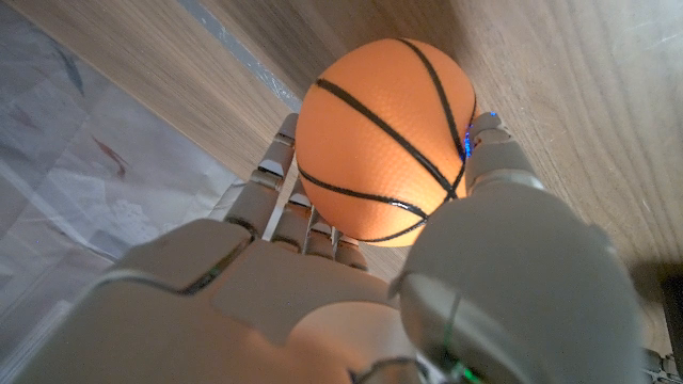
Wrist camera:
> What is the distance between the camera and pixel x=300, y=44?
It's about 189 millimeters away.
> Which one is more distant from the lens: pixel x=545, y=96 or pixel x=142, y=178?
Pixel x=142, y=178.
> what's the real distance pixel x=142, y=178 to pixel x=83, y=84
Looks like 140 millimeters.
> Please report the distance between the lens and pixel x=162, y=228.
It's roughly 379 millimeters from the lens.
